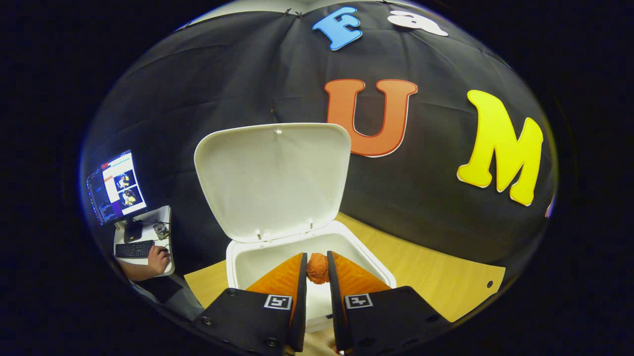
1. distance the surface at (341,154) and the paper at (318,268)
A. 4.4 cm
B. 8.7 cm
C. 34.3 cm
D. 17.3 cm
D.
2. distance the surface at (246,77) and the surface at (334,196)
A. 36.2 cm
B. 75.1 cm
B.
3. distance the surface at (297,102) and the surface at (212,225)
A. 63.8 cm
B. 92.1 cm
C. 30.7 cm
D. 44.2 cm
B.
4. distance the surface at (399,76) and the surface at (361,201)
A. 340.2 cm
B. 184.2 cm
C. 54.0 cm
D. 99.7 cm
C.
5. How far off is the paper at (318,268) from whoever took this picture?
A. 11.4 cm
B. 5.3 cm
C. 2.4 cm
A.
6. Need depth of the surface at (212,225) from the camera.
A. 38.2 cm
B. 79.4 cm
B.
